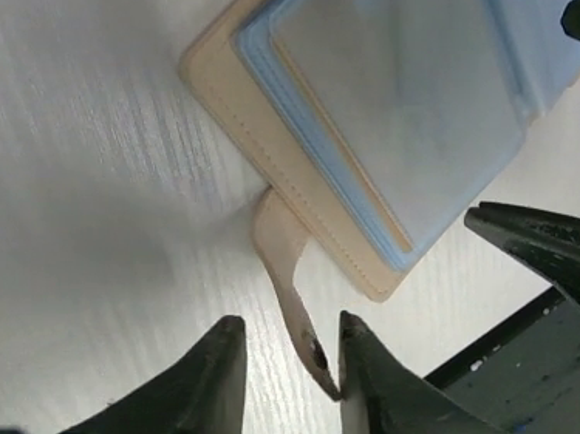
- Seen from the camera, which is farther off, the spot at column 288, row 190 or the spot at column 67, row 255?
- The spot at column 288, row 190 sits farther back.
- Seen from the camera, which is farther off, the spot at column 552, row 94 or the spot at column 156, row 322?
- The spot at column 552, row 94 sits farther back.
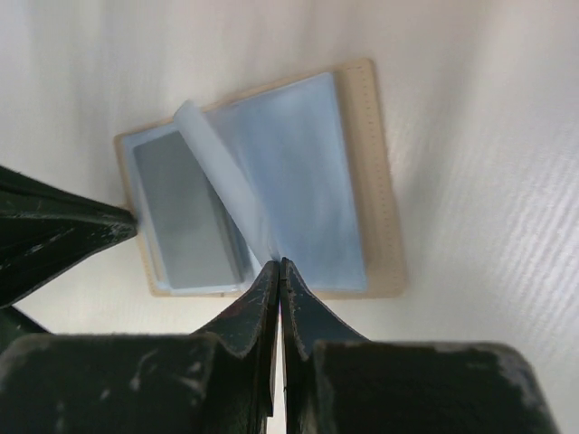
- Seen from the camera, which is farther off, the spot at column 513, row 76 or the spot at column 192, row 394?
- The spot at column 513, row 76 sits farther back.
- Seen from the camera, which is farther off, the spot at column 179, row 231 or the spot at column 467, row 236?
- The spot at column 179, row 231 sits farther back.
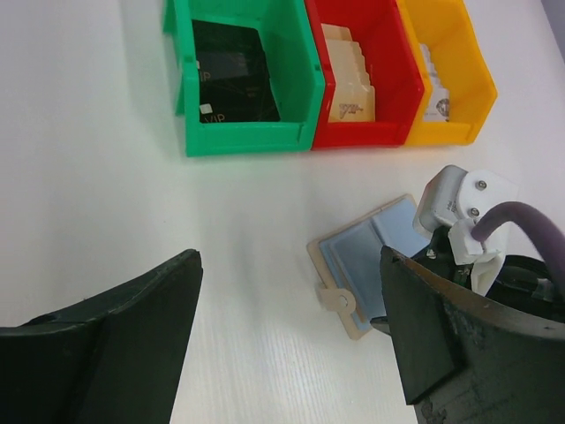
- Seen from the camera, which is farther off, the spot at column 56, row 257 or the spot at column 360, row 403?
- The spot at column 360, row 403 sits farther back.
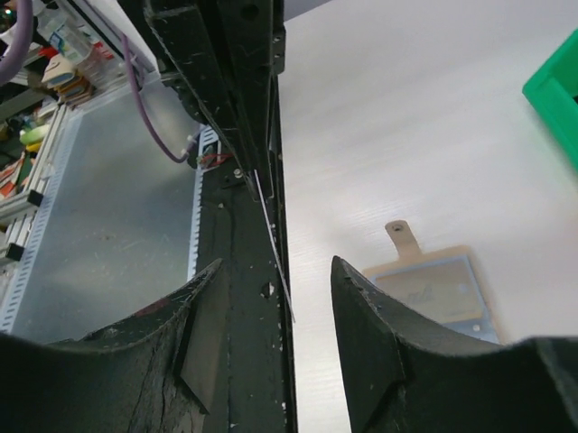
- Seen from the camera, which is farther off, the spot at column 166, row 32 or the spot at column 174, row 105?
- The spot at column 174, row 105 sits farther back.
